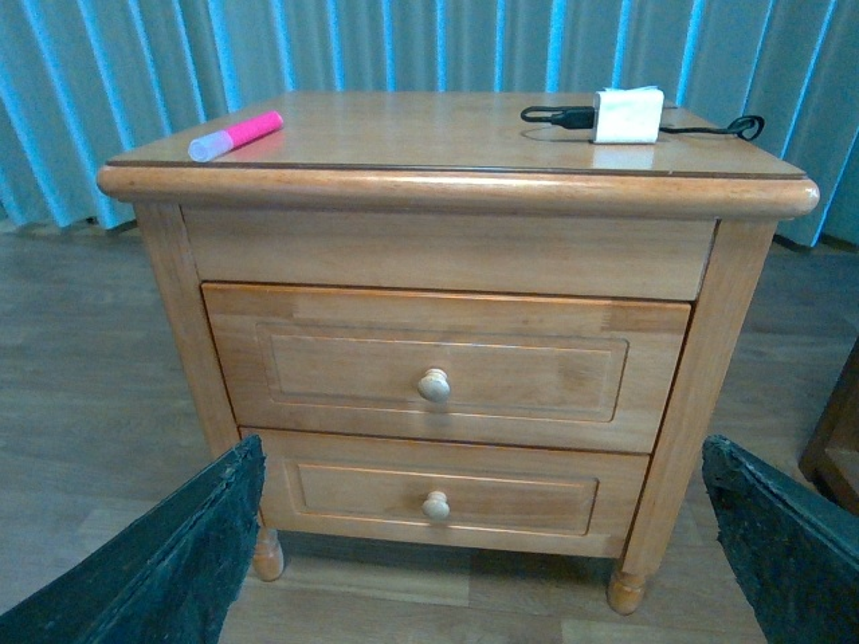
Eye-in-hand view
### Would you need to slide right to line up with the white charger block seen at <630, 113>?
yes

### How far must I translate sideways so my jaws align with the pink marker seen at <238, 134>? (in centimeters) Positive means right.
-15.2

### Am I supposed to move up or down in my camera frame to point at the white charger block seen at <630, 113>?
up

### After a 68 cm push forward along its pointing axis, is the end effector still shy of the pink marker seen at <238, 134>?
no

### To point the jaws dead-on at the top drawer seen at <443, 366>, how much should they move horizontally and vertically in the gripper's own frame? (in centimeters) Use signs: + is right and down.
(0.1, 17.0)

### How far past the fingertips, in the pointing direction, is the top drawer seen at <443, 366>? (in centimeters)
27.8

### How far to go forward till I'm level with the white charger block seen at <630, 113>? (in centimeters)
34.0

